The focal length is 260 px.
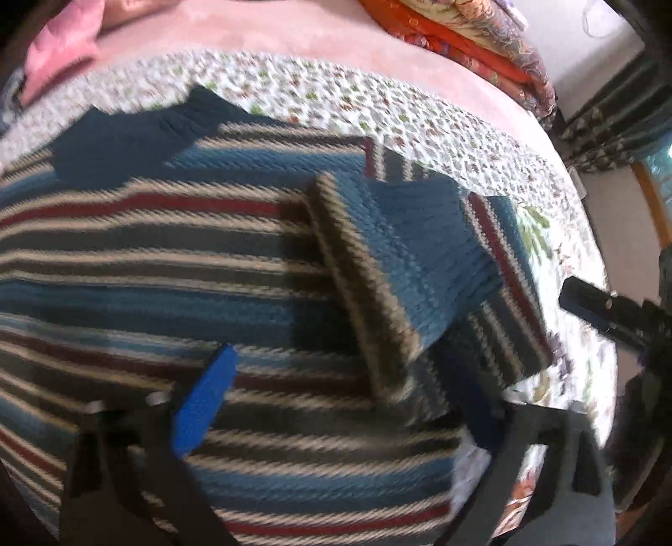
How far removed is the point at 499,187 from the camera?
243 millimetres

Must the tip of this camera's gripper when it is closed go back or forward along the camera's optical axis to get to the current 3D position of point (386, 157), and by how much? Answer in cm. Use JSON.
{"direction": "forward", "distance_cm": 5.1}

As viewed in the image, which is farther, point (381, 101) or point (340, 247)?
point (381, 101)

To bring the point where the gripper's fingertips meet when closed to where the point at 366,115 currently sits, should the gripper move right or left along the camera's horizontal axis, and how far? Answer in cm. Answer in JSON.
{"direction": "right", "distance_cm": 2.9}

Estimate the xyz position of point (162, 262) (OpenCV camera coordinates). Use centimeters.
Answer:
(-9.6, -0.7, 11.9)

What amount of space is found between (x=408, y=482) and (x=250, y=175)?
0.217 m

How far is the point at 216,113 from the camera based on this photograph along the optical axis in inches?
5.92

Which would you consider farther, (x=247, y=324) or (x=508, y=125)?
(x=508, y=125)

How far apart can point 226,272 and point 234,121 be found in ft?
0.377

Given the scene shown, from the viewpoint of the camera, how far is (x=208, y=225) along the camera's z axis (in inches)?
5.20

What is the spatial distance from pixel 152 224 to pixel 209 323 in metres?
0.069

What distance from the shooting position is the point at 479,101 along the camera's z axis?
32.6 cm

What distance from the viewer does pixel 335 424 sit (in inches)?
4.86

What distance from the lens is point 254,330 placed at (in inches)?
4.96

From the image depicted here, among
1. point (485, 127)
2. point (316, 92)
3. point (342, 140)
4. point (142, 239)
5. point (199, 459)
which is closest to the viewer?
point (199, 459)

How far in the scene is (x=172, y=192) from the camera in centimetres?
12.9

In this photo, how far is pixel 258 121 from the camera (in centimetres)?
16.0

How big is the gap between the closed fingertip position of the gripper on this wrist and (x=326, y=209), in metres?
0.072

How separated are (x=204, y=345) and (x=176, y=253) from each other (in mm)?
52

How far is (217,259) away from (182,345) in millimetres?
50

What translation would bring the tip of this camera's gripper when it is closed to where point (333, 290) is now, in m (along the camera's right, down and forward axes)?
(-0.002, -0.027, 0.012)

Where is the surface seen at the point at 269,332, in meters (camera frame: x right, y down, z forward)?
(-0.035, 0.029, 0.128)

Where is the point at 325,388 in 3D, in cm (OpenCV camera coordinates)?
(-0.6, 5.9, 12.7)

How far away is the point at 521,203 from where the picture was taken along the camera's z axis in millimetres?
252

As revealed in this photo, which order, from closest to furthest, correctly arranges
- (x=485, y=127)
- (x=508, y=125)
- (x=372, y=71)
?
1. (x=372, y=71)
2. (x=485, y=127)
3. (x=508, y=125)

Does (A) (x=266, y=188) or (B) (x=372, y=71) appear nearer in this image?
(A) (x=266, y=188)

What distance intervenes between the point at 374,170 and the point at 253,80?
161 millimetres
